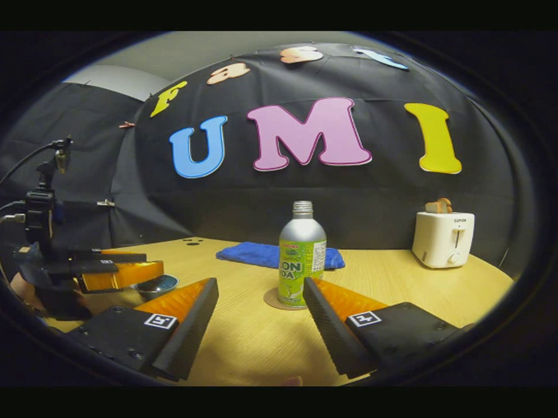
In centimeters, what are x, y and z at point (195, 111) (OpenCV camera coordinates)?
(-31.2, -44.0, 57.3)

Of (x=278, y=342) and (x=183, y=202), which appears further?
(x=183, y=202)

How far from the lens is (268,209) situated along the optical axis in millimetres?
590

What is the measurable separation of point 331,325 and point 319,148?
0.49 metres

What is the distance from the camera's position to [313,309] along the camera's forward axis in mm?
114

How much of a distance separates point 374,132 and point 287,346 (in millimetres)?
550

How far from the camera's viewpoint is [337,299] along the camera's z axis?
10.6cm

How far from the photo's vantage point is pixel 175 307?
0.280 feet

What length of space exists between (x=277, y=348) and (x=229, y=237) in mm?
569

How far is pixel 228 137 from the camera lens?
56.1 centimetres

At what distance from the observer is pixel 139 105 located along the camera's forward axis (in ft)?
2.12

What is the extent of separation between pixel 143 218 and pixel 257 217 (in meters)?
0.59

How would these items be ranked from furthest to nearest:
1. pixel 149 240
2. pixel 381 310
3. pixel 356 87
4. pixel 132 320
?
pixel 149 240, pixel 356 87, pixel 381 310, pixel 132 320

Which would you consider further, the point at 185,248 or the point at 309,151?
the point at 185,248

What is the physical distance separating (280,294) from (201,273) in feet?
0.72

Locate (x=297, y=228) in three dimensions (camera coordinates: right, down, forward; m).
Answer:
(0.024, 0.028, 0.232)

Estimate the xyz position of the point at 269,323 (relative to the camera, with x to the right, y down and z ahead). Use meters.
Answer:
(-0.008, 0.172, 0.202)

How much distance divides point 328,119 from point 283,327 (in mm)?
542

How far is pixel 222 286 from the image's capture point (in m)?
0.32

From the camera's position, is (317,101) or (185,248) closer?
(317,101)

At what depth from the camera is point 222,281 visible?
13.32 inches

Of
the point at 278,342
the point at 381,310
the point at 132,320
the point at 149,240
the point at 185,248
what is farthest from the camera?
the point at 149,240

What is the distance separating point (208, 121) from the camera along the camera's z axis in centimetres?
56.4
